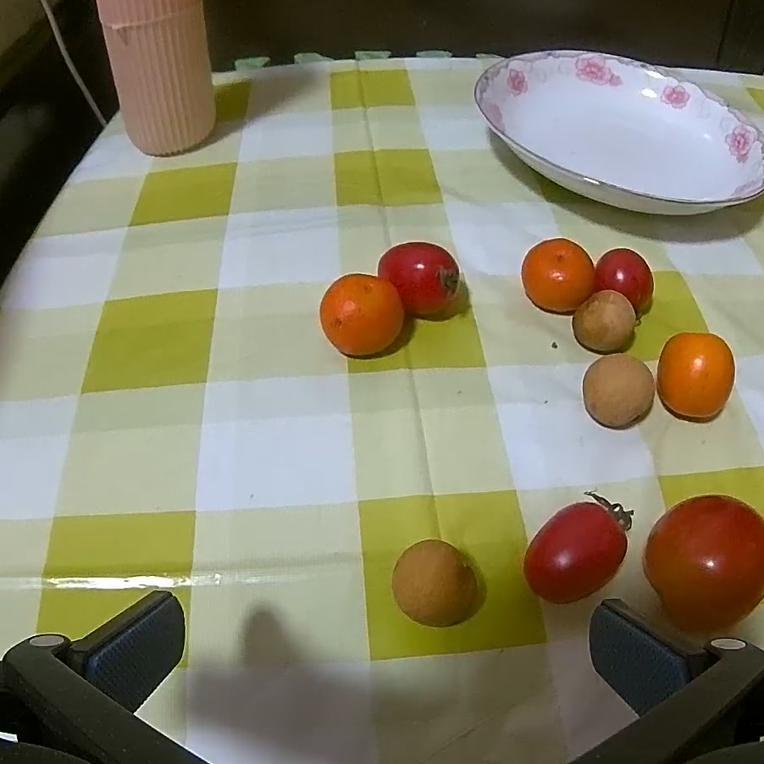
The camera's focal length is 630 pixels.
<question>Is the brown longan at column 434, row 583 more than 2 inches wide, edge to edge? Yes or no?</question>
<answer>No</answer>
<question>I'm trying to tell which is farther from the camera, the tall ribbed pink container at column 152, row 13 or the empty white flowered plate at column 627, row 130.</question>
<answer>That's the empty white flowered plate.</answer>
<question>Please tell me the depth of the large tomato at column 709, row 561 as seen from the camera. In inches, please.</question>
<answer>I'd estimate 6.5 inches.</answer>
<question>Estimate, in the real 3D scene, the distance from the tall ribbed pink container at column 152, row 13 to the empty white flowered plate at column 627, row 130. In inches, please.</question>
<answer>It comes to 11.3 inches.</answer>
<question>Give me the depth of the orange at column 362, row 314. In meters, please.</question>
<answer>The depth is 0.230 meters.</answer>
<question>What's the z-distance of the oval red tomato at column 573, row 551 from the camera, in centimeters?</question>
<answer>Looks like 18.0 centimeters.</answer>
